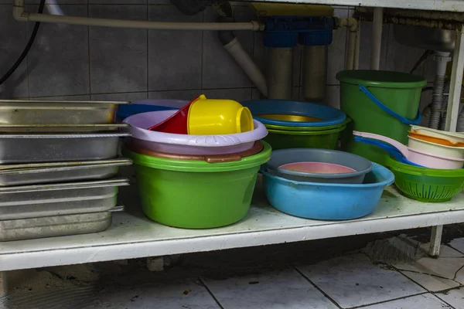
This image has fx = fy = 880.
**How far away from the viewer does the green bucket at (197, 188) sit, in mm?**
2318 millimetres

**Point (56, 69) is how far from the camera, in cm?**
289.4 centimetres

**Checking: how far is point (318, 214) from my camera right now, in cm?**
246.7 centimetres

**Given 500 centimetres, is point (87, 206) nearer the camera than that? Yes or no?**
yes

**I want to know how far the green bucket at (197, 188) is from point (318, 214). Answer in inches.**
14.6 inches

